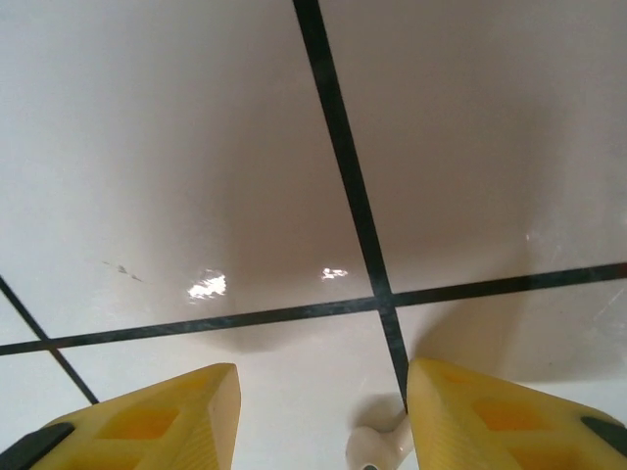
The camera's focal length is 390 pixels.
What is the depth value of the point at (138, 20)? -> 65mm
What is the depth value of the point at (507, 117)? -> 63mm
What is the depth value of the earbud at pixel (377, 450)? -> 100mm
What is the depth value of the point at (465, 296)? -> 82mm
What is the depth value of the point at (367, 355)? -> 95mm
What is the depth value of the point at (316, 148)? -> 71mm
